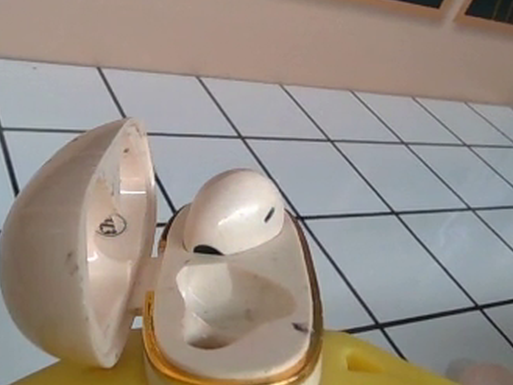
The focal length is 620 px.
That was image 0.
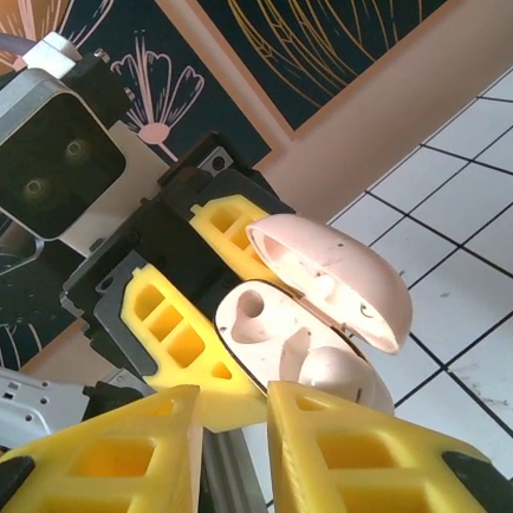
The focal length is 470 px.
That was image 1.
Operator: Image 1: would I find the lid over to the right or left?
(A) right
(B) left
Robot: A
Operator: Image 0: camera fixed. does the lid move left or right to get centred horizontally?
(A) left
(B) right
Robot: B
